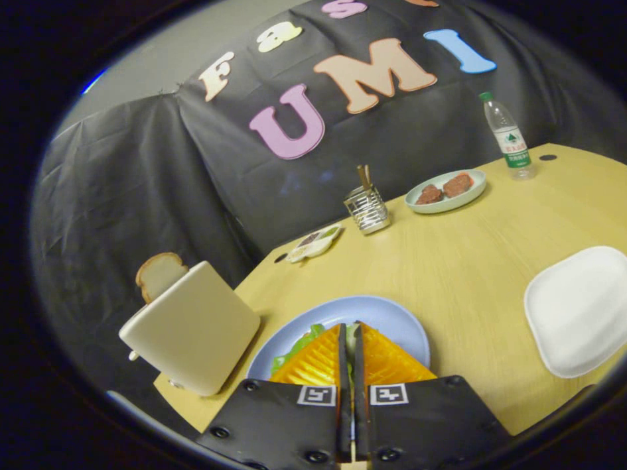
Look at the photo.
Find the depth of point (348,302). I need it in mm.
258mm, roughly.

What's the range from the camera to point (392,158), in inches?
The depth is 27.2in.

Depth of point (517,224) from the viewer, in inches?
About 8.2in.

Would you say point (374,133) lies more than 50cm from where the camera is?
Yes.

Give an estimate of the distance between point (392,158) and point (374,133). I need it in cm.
Straight line: 12.5cm.

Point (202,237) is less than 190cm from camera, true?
Yes.

